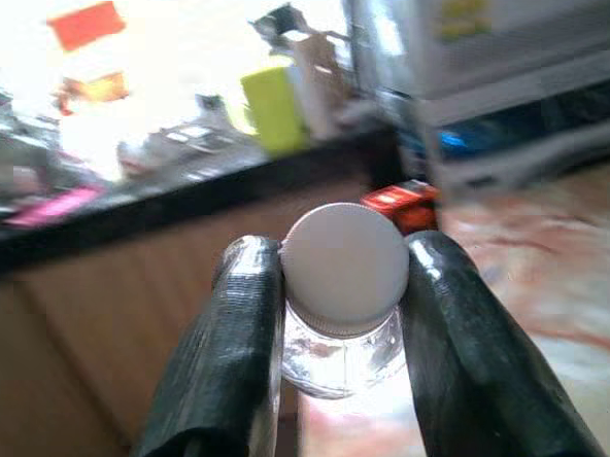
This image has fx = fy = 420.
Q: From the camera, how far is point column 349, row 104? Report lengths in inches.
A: 38.3 inches
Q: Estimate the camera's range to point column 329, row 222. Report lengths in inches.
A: 3.7 inches
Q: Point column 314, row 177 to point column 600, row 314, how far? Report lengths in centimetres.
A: 66.6 centimetres
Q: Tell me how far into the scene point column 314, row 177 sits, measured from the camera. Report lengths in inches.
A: 37.4 inches
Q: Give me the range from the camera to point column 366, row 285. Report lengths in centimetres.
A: 8.7 centimetres
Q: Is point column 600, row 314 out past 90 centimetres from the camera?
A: nope
